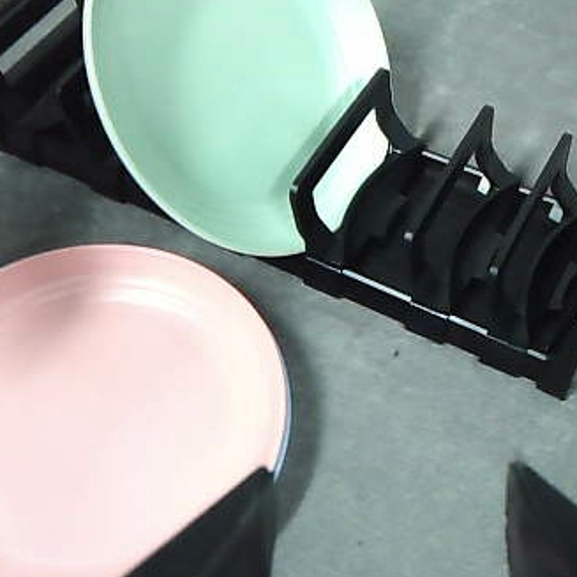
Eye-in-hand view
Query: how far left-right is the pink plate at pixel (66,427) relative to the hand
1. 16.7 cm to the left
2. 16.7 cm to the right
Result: 1.
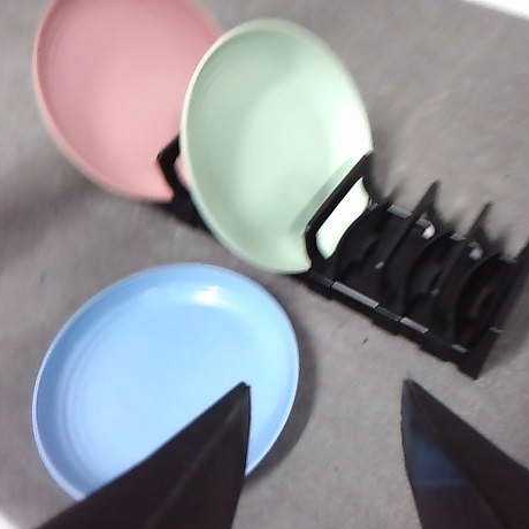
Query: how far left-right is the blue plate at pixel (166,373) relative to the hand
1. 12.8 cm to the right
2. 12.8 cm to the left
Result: 2.
